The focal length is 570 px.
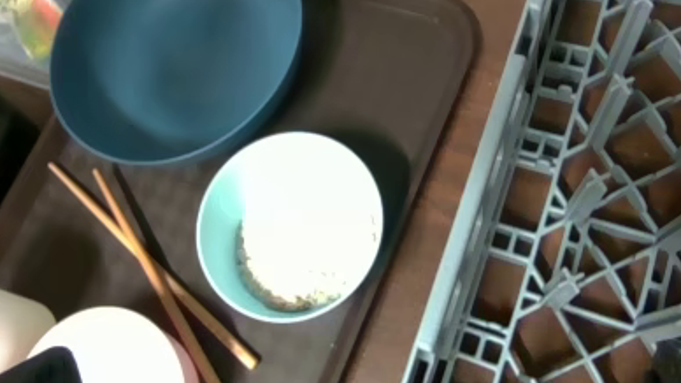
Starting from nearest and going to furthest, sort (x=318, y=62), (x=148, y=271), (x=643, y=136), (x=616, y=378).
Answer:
(x=616, y=378), (x=643, y=136), (x=148, y=271), (x=318, y=62)

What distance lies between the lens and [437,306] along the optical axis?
0.880 feet

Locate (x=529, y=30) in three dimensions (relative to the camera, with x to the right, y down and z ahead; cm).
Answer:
(10.4, -8.8, 31.0)

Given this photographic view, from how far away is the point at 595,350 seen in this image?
32.6cm

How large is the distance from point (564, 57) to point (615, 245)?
0.133 metres

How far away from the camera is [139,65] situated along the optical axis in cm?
47.3

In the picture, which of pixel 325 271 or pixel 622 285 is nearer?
pixel 622 285

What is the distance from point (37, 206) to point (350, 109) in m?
0.262

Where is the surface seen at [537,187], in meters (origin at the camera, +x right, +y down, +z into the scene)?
(0.128, -0.003, 0.365)

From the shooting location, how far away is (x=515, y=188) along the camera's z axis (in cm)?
36.8

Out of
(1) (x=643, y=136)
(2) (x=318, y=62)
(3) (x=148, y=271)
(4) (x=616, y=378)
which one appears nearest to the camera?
(4) (x=616, y=378)

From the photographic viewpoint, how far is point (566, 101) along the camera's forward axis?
0.374 metres

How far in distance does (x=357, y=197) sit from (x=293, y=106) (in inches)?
3.92

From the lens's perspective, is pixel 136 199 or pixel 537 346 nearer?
pixel 537 346

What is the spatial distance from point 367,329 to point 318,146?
12.2cm

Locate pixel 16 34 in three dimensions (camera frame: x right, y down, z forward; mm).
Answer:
(-248, -121, 439)

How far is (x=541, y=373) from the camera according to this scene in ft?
1.102

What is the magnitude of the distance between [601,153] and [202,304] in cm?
28.4

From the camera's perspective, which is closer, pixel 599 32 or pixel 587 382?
pixel 587 382

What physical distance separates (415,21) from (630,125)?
0.560ft

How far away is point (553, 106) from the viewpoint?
376 millimetres

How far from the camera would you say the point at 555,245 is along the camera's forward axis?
348mm

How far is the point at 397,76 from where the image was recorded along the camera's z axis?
0.419 metres
